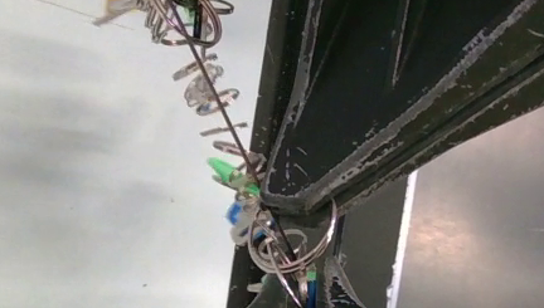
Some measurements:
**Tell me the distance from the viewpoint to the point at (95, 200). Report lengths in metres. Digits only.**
0.364

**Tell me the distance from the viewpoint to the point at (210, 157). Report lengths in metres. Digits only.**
0.393

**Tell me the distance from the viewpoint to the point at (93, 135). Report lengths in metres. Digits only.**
0.364

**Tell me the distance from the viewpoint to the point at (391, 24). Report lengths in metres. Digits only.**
0.128

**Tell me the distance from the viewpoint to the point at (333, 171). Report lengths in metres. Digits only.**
0.115

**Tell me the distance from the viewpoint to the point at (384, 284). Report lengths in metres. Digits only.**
0.452

